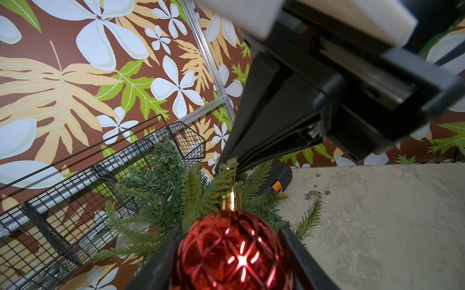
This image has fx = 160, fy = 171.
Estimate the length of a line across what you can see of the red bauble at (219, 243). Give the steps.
True span ≈ 4.4 cm
Opposite edges: (180, 243), (280, 243)
Apparent span = 280 − 180 = 100 px
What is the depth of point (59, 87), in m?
0.376
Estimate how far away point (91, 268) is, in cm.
38.9
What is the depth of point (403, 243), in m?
0.350
